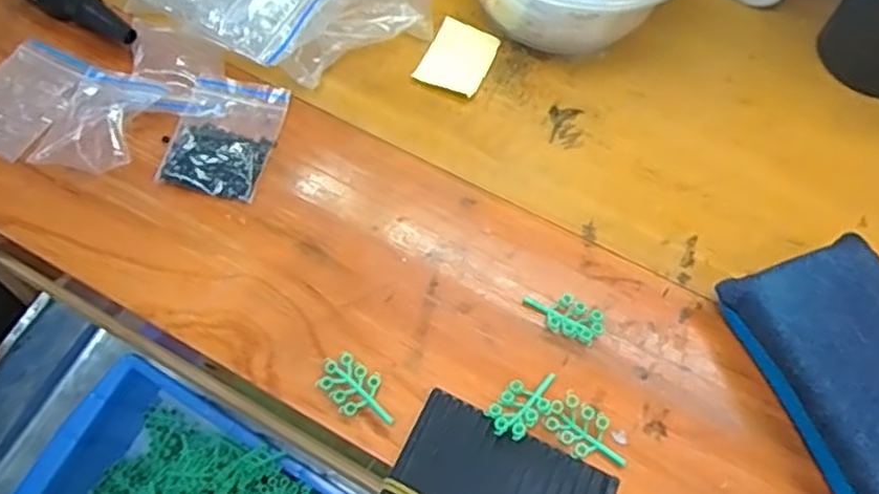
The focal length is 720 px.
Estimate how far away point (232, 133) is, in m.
0.360
